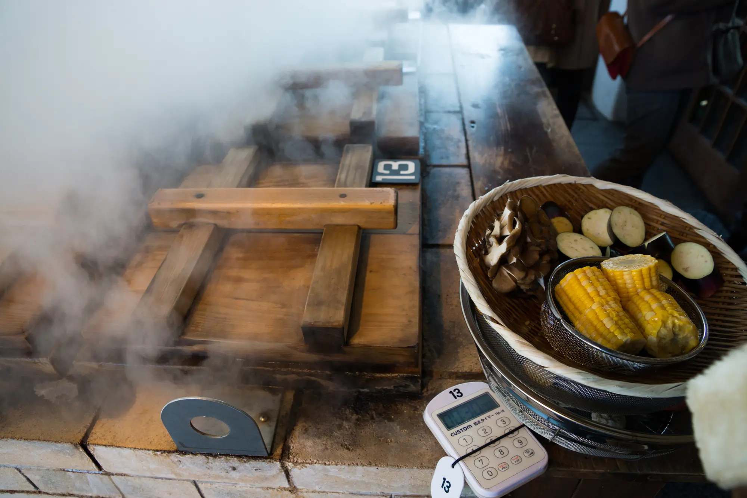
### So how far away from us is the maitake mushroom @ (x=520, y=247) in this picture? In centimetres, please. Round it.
~47 centimetres

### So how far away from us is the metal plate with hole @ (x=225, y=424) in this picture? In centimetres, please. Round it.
~45 centimetres

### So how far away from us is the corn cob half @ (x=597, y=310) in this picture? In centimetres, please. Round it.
~42 centimetres

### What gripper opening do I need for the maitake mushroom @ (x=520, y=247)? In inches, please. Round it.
~3 inches

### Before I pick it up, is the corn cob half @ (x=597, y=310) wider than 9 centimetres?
no

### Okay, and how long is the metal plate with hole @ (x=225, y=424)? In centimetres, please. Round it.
~10 centimetres

